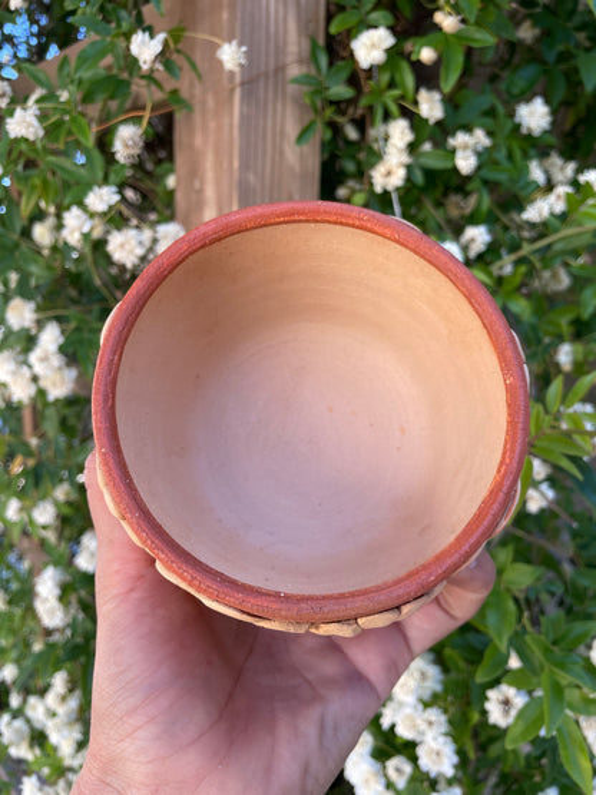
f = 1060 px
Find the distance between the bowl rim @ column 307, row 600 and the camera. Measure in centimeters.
Around 28.0 cm.
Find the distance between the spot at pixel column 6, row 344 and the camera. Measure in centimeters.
Around 41.1 cm.
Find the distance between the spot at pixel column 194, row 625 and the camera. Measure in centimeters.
Around 33.9 cm.
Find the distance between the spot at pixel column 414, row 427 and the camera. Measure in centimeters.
Around 34.9 cm.
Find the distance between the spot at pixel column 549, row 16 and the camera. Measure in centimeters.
Around 41.7 cm.
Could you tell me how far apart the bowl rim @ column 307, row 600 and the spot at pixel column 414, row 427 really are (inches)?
Estimated: 3.5 in.
